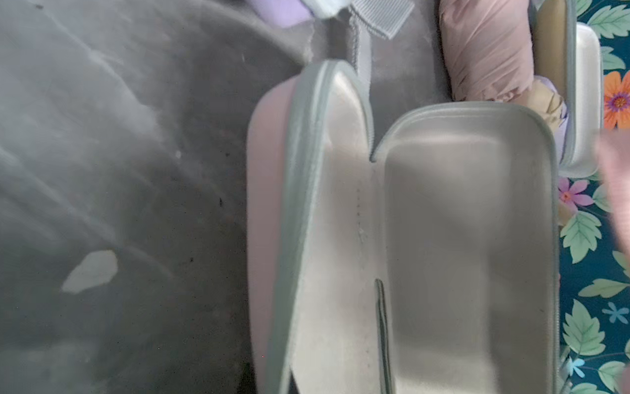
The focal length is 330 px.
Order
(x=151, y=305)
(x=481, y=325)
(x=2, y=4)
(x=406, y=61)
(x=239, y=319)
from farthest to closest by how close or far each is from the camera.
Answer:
1. (x=406, y=61)
2. (x=481, y=325)
3. (x=239, y=319)
4. (x=151, y=305)
5. (x=2, y=4)

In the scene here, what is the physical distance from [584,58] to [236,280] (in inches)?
21.47

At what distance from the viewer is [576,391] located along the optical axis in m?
0.63

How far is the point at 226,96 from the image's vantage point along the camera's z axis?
10.6 centimetres

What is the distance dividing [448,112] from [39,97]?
0.14m

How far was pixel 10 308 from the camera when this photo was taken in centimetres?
6.7

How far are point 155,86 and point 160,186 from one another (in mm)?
27

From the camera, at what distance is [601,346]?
0.61 metres

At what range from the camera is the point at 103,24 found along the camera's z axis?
3.12 inches

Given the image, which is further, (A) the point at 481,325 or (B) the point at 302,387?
(A) the point at 481,325

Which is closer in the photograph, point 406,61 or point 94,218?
point 94,218

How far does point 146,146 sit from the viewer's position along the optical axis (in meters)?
0.09

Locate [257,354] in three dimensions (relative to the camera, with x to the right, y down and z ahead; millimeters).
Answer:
(-14, 35, 77)

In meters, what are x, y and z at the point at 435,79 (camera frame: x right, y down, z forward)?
(0.081, -0.077, 0.241)

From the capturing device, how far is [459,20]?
227 mm

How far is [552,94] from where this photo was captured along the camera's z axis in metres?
0.26

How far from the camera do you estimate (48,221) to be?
0.235ft

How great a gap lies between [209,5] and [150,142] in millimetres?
46

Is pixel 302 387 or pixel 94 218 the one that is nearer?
pixel 94 218

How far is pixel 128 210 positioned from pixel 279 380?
0.06 metres

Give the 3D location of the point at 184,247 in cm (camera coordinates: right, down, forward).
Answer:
(-4.1, 1.4, 9.8)

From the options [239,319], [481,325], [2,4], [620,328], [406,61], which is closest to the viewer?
[2,4]

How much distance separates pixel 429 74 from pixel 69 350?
236mm
